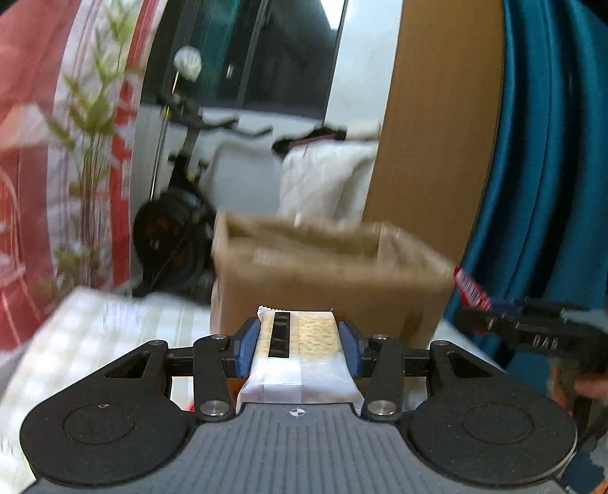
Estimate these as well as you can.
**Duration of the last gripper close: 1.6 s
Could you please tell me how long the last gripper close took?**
1.6 s

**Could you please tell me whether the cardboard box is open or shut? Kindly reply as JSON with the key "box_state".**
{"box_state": "open"}

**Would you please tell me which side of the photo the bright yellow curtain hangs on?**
The right, but it's blue, not yellow.

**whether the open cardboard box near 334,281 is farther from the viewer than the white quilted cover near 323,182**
No

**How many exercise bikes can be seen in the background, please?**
One exercise bike

